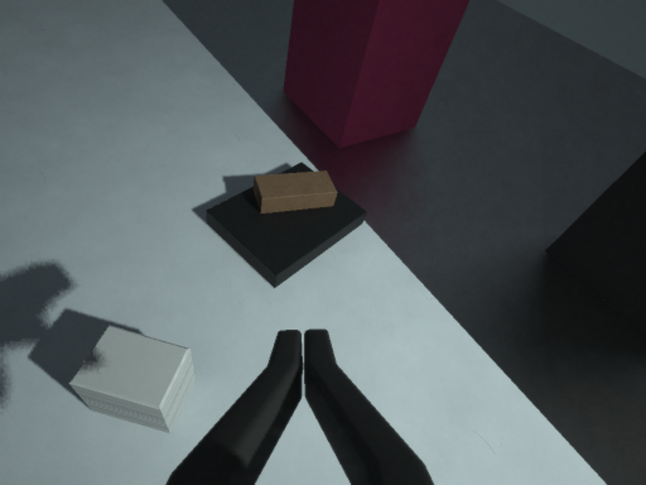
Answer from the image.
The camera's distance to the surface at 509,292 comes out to one hundred forty-one centimetres.
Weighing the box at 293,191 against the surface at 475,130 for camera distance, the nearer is the box at 293,191.
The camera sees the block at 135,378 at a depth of twenty-two centimetres.
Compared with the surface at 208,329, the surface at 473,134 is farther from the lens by one hundred eighty-two centimetres.
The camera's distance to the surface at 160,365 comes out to twenty-three centimetres.
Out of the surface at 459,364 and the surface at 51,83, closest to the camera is the surface at 459,364.
